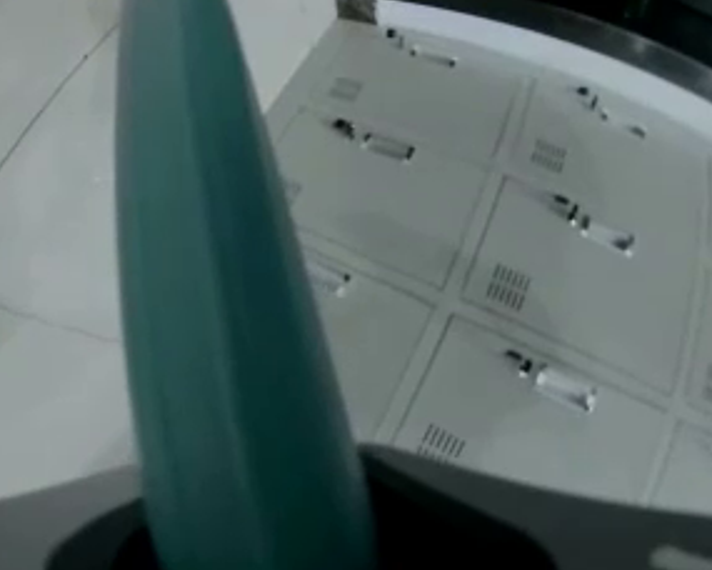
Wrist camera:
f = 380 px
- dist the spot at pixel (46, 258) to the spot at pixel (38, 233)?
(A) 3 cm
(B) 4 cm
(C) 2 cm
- B
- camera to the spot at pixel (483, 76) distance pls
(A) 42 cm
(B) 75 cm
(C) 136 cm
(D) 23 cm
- B
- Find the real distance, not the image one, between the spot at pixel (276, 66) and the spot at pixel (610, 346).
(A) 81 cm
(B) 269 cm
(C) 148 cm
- A
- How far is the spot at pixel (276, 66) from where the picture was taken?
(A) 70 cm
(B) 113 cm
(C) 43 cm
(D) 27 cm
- A
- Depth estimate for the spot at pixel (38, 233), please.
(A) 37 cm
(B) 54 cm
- A
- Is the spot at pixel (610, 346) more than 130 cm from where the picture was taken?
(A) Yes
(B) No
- B
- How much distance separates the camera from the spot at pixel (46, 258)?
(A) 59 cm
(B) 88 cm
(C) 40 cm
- C
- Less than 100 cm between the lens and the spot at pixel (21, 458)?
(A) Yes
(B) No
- A
